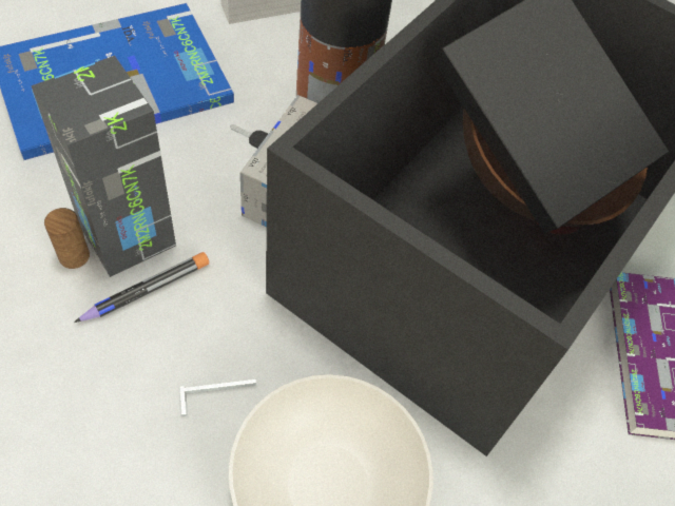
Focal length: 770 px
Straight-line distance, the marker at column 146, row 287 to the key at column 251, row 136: 8.9 inches.
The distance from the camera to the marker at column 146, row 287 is 29.3 inches.
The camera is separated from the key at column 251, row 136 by 34.2 inches.
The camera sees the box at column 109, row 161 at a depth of 25.0 inches.
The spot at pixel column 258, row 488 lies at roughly 25.4 inches from the camera.
